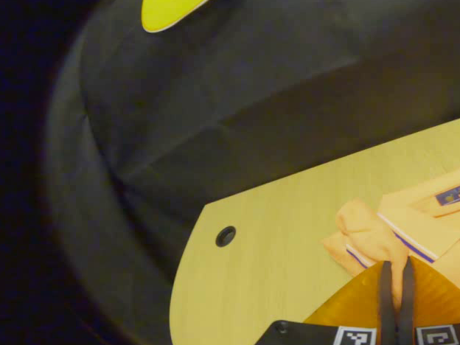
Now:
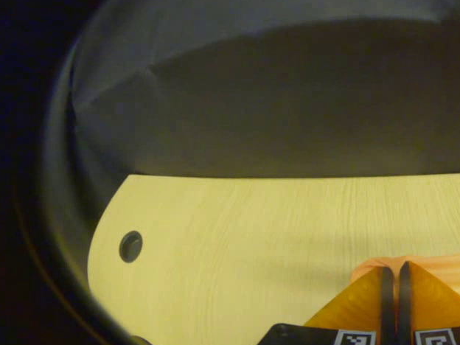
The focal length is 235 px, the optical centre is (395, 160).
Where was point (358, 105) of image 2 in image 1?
[330, 105]
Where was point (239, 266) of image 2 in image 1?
[292, 205]
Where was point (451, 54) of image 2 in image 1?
[363, 65]
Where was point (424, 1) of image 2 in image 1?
[337, 46]
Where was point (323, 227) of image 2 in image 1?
[335, 173]
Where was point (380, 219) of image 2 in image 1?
[364, 161]
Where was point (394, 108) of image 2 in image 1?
[348, 101]
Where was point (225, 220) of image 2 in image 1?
[279, 190]
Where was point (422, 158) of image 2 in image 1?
[378, 123]
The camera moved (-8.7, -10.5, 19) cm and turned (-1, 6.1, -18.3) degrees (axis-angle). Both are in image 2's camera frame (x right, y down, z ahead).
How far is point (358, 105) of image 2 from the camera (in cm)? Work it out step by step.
Match in image 1: (330, 105)
Lens distortion: too large to triangulate
Depth by eye ≈ 22.2 cm
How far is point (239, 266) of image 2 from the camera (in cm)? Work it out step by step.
Match in image 1: (292, 205)
Lens distortion: too large to triangulate
Depth by eye ≈ 17.8 cm
